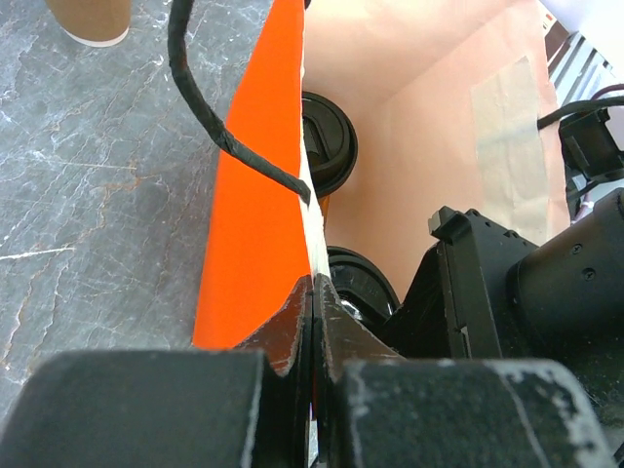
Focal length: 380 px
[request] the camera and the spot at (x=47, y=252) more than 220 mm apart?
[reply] yes
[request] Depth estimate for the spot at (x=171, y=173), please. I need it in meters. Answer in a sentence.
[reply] Measured from the camera, the spot at (x=171, y=173) is 0.368 m away.
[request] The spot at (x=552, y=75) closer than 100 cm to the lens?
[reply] yes
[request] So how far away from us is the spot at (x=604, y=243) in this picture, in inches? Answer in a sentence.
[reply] Along the camera's viewing axis, the spot at (x=604, y=243) is 4.0 in out.
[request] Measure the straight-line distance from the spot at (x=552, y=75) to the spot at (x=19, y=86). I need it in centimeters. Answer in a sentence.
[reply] The Euclidean distance from the spot at (x=552, y=75) to the spot at (x=19, y=86) measures 69.9 cm.
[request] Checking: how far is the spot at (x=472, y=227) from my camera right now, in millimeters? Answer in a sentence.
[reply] Relative to the camera, the spot at (x=472, y=227) sits at a depth of 135 mm.
